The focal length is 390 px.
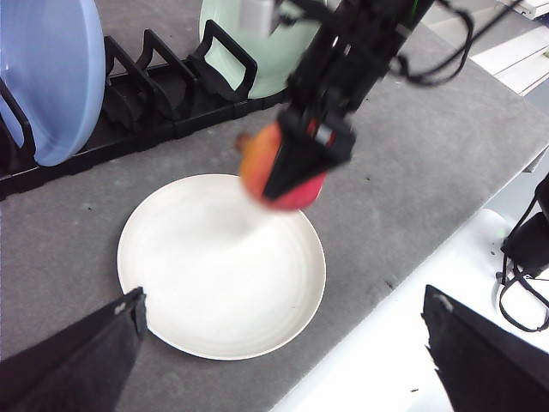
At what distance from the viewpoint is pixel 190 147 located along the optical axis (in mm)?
490

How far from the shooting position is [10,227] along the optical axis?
1.203 feet

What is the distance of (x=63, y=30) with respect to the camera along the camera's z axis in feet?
1.145

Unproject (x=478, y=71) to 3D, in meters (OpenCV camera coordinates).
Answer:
(0.418, -0.290, 0.850)

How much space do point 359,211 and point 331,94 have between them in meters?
0.224

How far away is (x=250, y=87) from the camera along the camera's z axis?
1.711 feet

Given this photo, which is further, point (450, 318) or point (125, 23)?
point (125, 23)

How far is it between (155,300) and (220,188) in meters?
0.144

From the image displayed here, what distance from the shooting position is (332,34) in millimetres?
303

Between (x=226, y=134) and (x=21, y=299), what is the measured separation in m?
0.296

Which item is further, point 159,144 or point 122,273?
point 159,144

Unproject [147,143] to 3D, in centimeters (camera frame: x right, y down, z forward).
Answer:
(-16.4, -7.3, 46.3)

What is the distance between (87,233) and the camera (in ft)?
1.262

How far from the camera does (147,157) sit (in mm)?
461

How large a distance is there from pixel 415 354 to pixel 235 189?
263mm

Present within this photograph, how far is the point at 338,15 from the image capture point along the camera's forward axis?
0.297 metres

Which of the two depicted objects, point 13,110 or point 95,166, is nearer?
point 13,110

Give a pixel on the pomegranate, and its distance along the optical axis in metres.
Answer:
(259, 163), 0.326 metres
